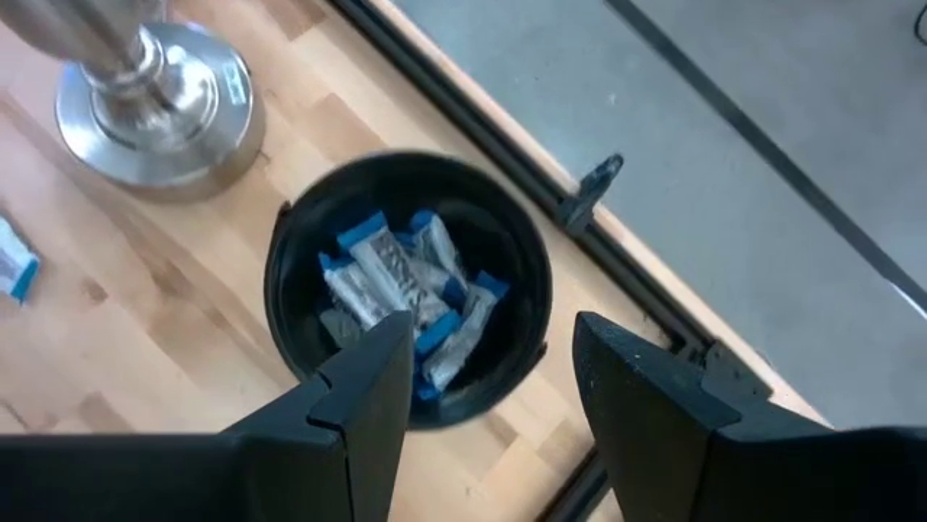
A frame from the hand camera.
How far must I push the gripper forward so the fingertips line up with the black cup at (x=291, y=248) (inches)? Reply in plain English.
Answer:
Approx. 5.7 inches.
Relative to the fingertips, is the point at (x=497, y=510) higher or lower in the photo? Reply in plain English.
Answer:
The point at (x=497, y=510) is lower in the photo.
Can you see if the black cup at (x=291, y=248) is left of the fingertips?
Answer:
Yep
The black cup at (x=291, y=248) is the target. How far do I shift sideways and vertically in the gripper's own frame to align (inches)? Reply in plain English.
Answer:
It's 4.0 inches to the left and 1.2 inches down.
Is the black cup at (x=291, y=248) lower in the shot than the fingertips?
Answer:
Nope.
